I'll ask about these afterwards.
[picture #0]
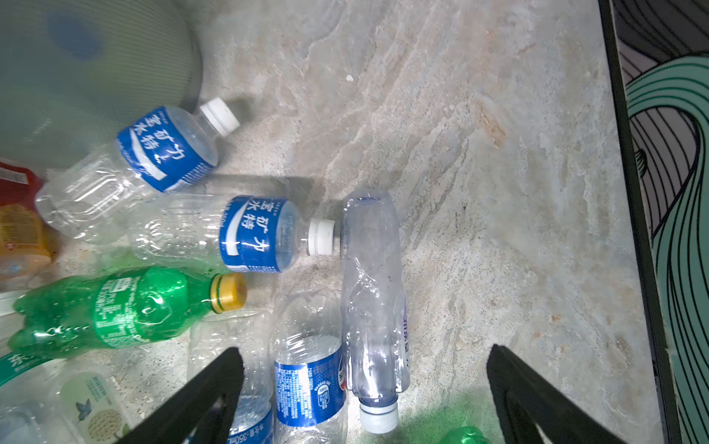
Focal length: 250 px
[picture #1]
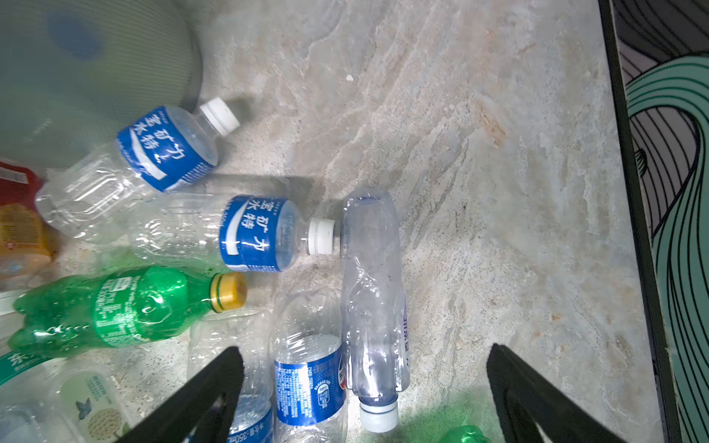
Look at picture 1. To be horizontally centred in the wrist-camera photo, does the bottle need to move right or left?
right
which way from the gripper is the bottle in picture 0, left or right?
left
